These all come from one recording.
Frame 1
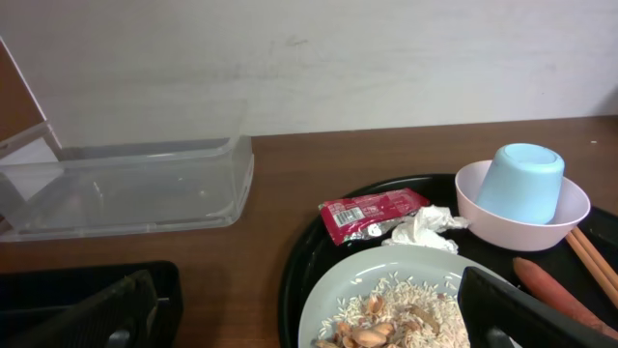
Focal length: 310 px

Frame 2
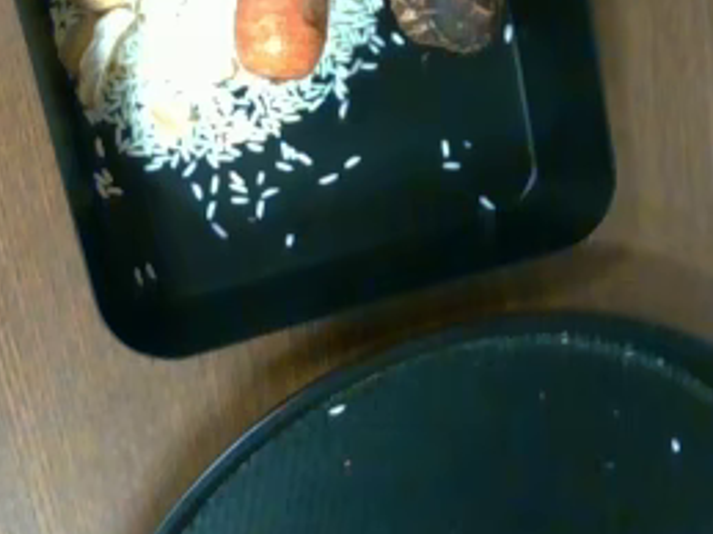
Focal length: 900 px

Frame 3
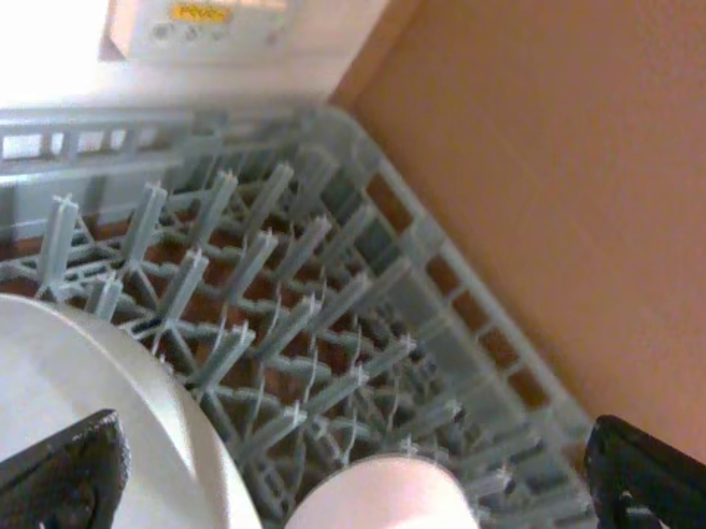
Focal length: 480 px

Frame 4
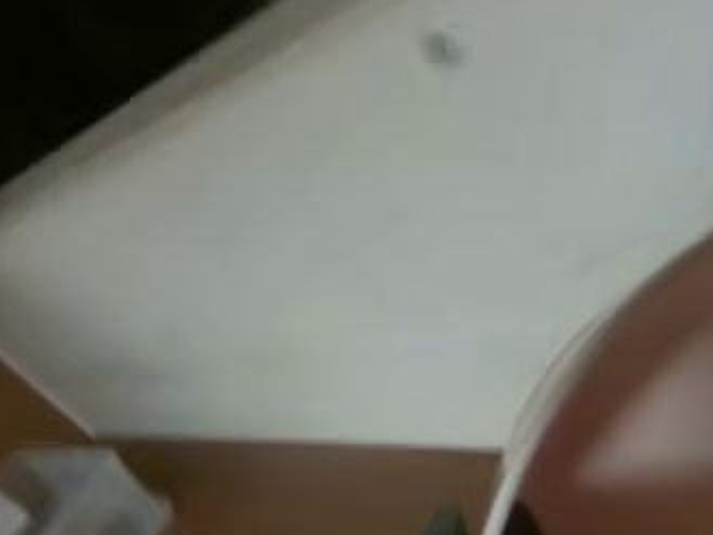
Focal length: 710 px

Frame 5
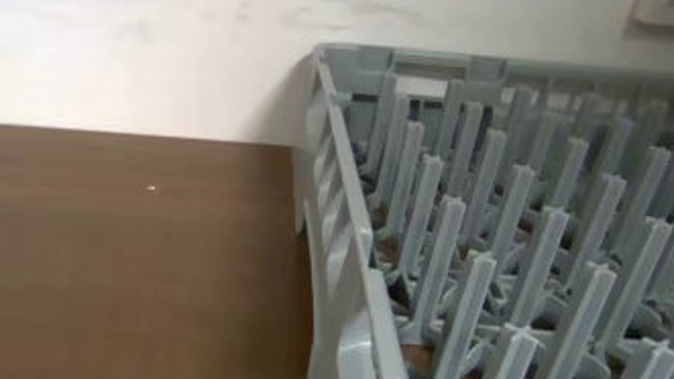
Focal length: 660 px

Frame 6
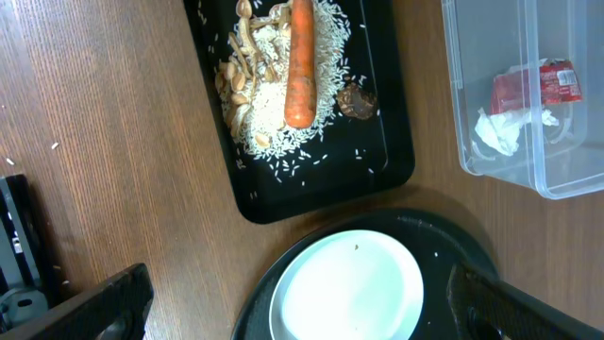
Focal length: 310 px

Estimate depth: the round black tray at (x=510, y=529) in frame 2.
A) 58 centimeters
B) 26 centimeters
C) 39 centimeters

C)

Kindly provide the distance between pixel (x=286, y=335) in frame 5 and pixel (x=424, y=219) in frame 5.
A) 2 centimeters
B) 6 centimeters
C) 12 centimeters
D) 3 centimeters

C)

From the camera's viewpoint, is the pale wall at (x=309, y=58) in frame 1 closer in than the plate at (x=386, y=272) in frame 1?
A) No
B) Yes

A)

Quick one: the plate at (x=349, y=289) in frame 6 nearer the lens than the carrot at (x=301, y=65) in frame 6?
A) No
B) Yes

A)

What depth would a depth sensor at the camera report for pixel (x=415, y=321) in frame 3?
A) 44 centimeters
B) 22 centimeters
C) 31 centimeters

A)

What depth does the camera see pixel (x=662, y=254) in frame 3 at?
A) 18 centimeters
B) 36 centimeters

B)

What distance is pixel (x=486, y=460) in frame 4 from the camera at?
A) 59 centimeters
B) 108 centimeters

A)

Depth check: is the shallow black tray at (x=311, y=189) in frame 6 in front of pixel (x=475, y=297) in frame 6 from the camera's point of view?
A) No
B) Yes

A)

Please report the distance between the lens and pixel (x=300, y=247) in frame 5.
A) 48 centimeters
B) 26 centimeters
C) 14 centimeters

A)

